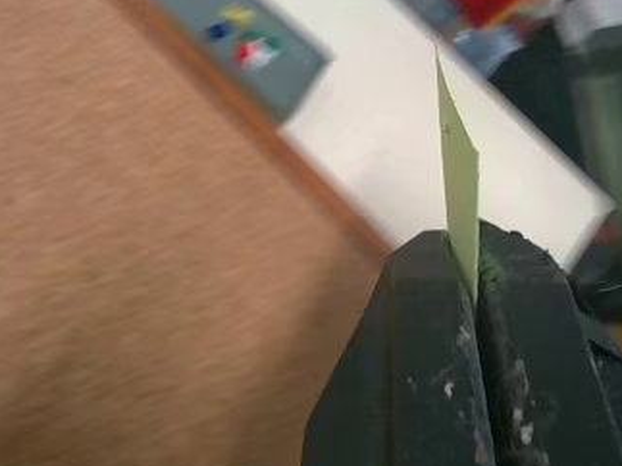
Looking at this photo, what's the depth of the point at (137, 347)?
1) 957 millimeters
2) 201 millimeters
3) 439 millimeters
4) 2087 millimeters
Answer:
2)
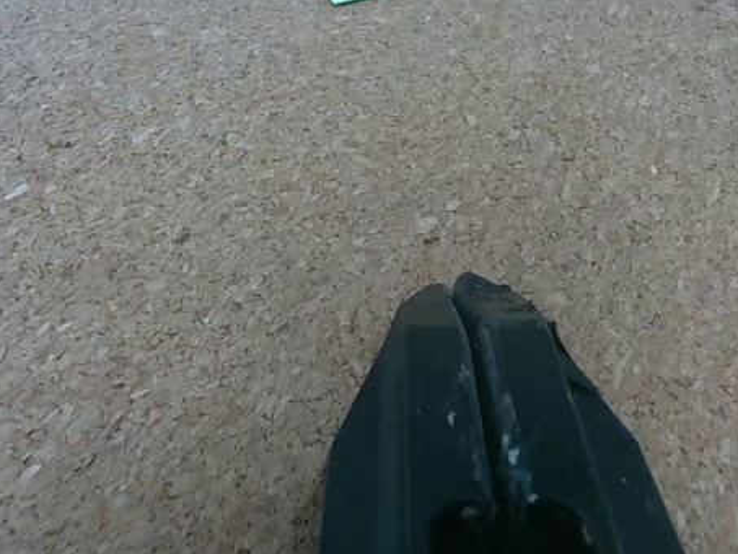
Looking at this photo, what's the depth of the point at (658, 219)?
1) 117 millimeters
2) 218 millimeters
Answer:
1)
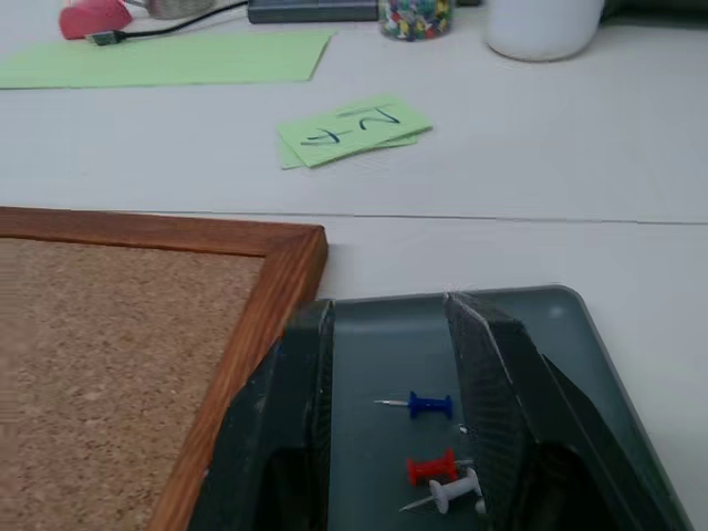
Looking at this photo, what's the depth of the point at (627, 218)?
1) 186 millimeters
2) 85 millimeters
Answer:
1)
